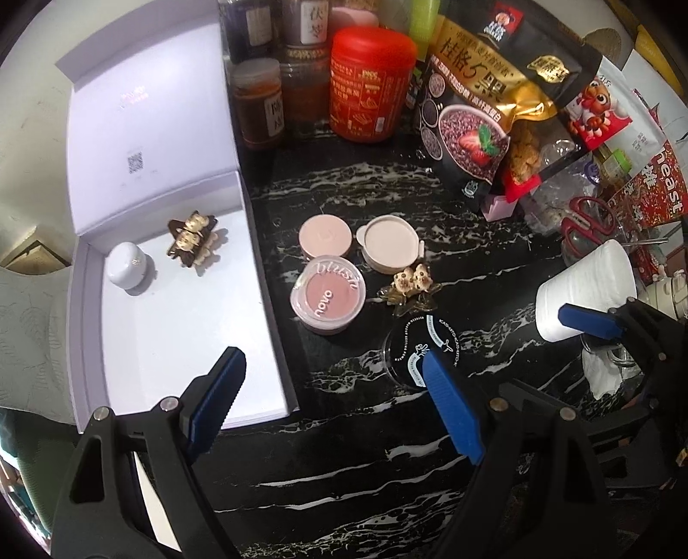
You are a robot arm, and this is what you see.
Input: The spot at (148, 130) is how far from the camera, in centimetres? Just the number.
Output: 19.3
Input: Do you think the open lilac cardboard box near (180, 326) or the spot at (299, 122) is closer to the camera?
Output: open lilac cardboard box near (180, 326)
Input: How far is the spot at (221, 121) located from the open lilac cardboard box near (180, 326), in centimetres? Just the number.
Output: 20.8
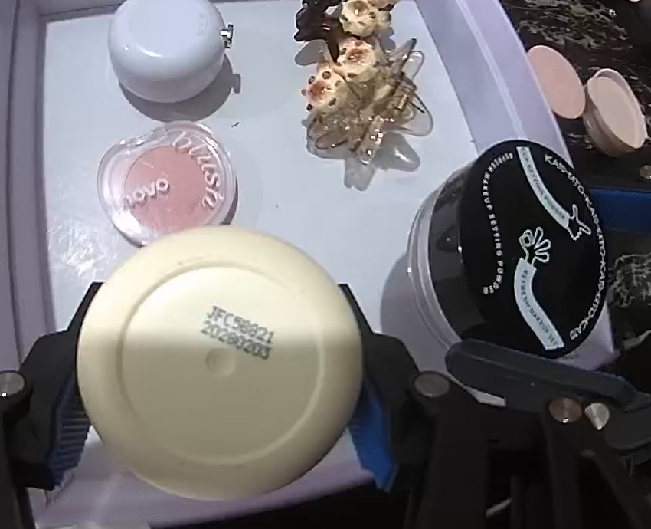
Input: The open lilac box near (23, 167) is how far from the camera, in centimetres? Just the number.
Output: 14.5
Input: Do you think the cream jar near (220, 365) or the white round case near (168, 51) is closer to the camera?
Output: cream jar
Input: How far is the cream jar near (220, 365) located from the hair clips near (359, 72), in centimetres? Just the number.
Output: 13.6
